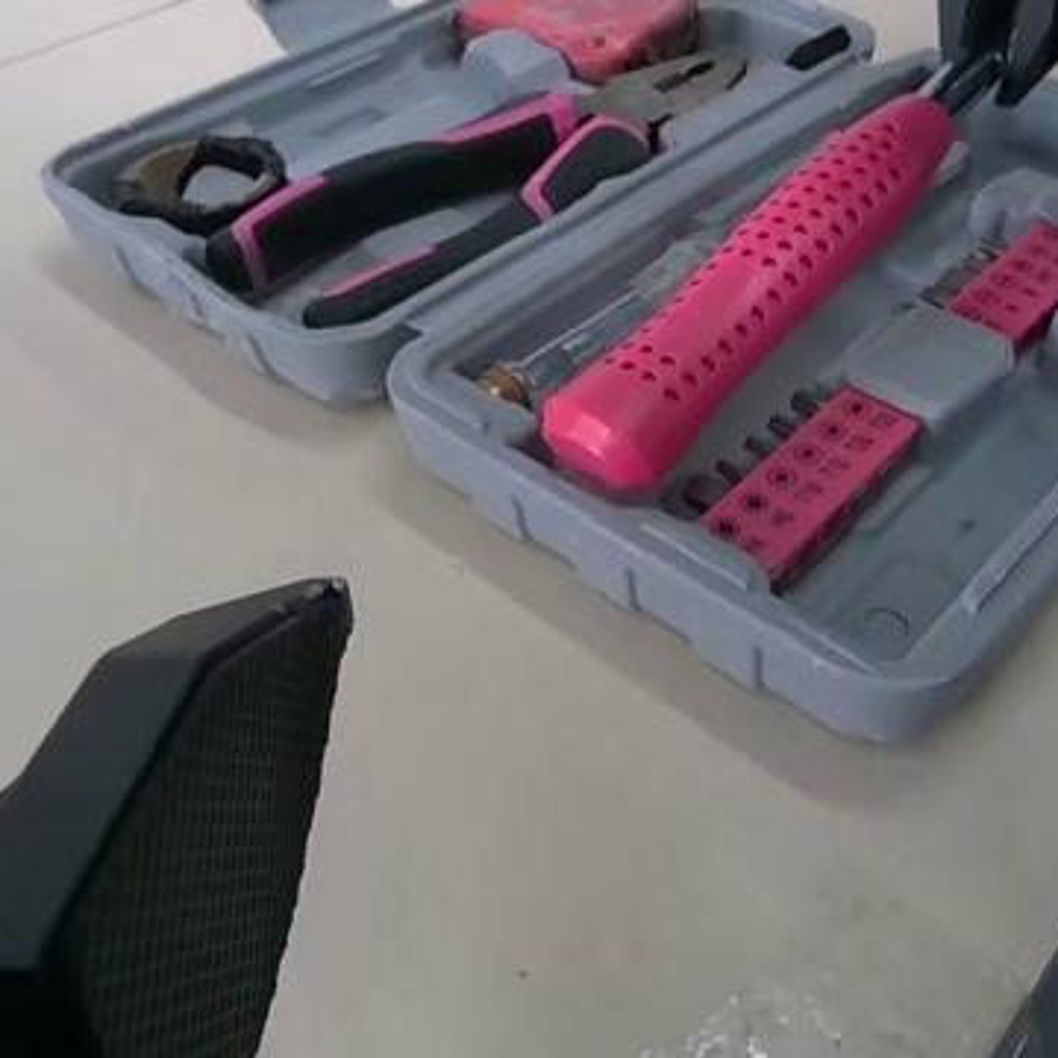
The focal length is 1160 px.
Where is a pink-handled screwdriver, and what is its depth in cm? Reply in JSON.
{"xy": [624, 421], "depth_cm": 18.9}
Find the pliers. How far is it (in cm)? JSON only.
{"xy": [551, 148], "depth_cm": 28.6}
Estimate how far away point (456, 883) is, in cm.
15.7
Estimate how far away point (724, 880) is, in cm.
15.6
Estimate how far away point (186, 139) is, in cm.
28.9
